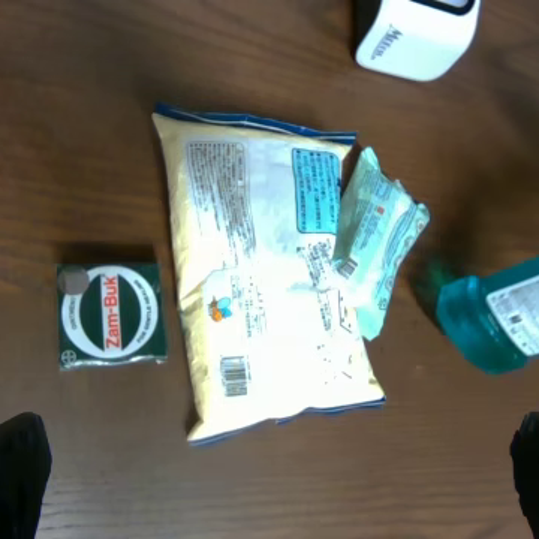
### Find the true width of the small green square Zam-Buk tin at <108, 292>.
5.9 centimeters

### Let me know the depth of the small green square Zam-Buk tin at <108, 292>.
29.3 centimeters

